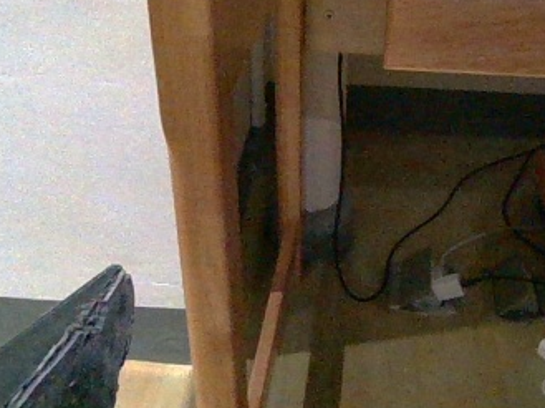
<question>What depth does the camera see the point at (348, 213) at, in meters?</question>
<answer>1.140 meters</answer>
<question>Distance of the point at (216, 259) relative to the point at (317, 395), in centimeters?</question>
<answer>52.0 centimeters</answer>
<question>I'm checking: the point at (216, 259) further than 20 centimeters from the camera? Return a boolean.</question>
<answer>true</answer>
